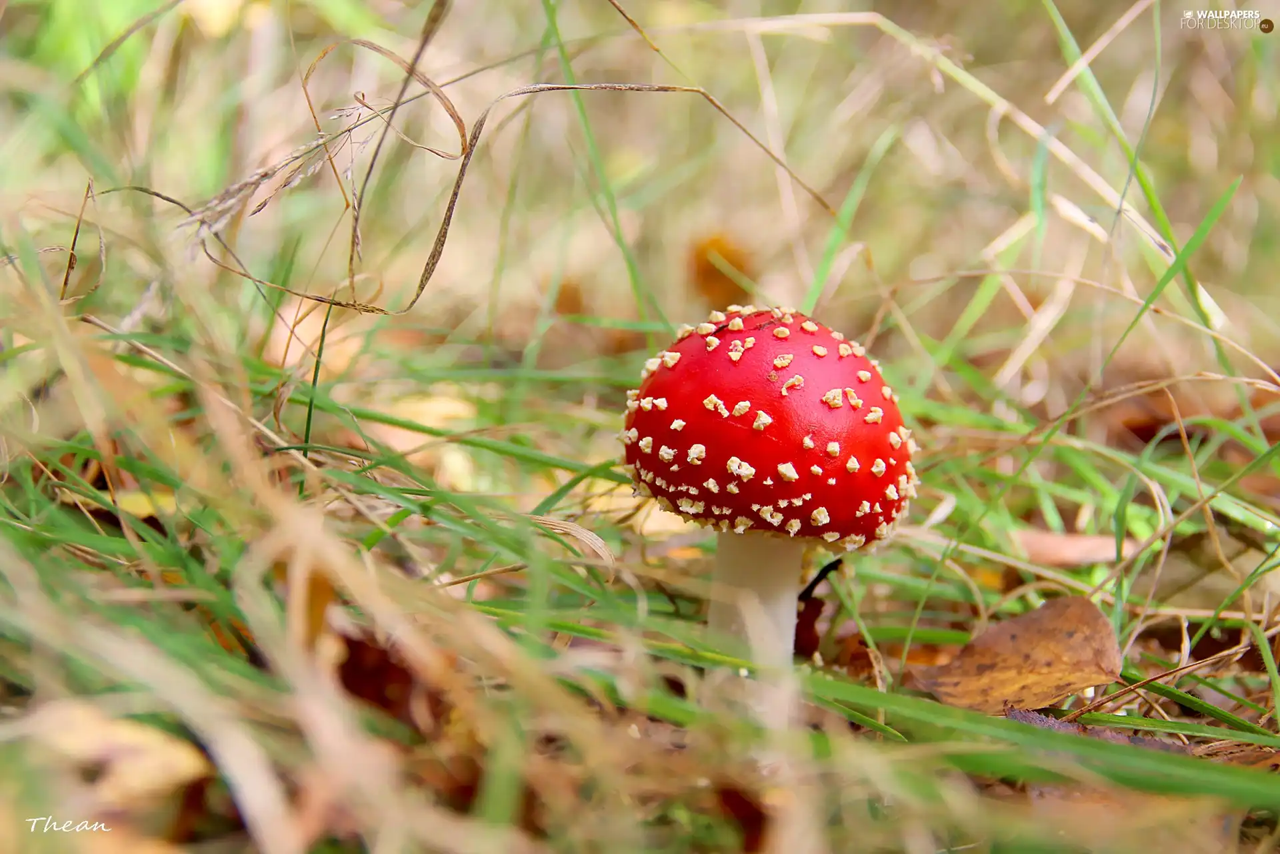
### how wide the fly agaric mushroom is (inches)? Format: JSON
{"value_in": 2.5}

